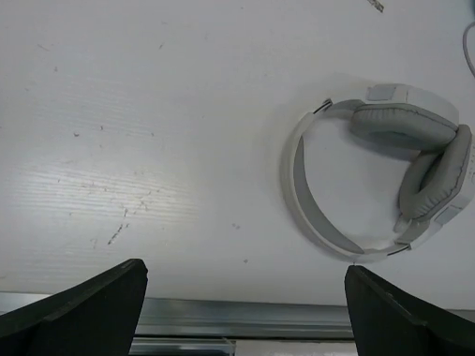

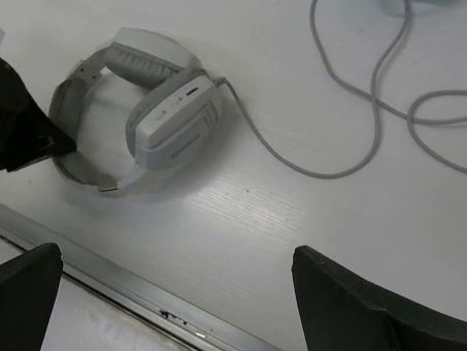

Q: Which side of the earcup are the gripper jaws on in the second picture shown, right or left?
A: Right
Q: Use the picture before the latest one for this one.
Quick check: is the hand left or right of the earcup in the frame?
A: Left
